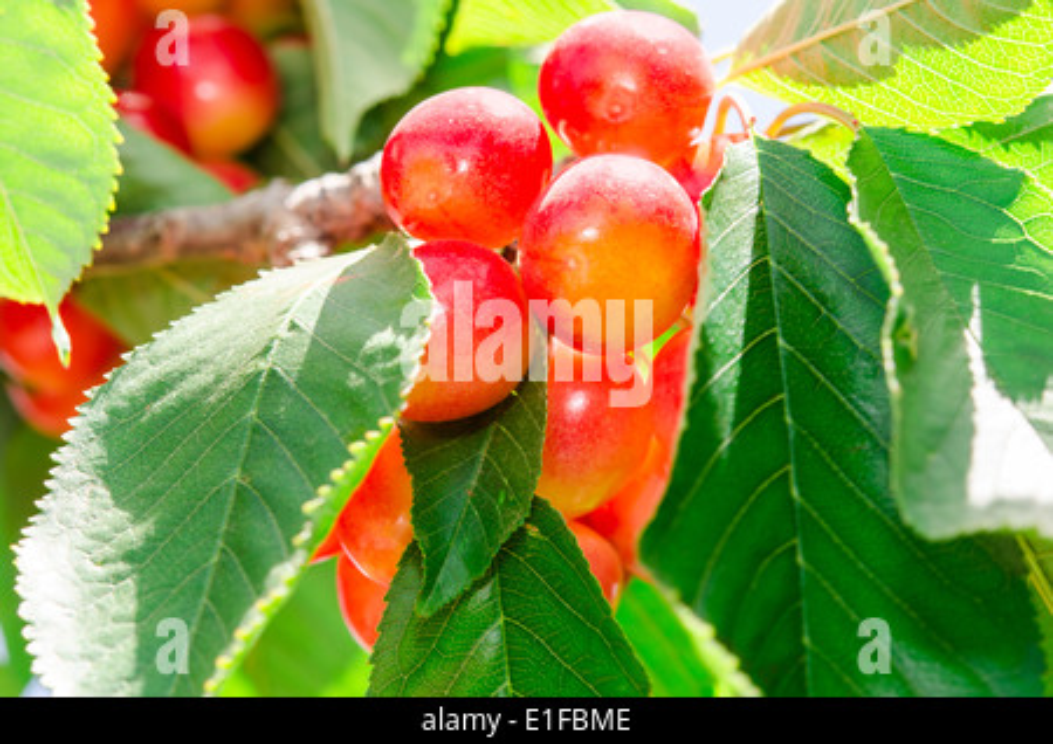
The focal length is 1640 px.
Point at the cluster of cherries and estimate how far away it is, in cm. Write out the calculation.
Location: (551, 270)
Edges: (368, 644), (625, 12)
Apparent span = sqrt((625 - 368)**2 + (644 - 12)**2) = 682 px
Physical span ~ 7.8 cm
Distance from the camera = focal length * physical span / apparent span = 1640 * 7.8 / 682 = 18.8 cm
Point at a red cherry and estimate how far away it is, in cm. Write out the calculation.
Location: (611, 253)
Edges: (593, 352), (628, 157)
Apparent span = sqrt((628 - 593)**2 + (352 - 157)**2) = 198 px
Physical span ~ 2.1 cm
Distance from the camera = focal length * physical span / apparent span = 1640 * 2.1 / 198 = 17.4 cm
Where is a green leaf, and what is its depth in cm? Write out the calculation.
Location: (817, 469)
Edges: (728, 150), (888, 693)
Apparent span = sqrt((888 - 728)**2 + (693 - 150)**2) = 566 px
Physical span ~ 5.5 cm
Distance from the camera = focal length * physical span / apparent span = 1640 * 5.5 / 566 = 15.9 cm
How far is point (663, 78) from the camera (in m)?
0.189
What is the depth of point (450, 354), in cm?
17.5
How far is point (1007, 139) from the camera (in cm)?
19.7
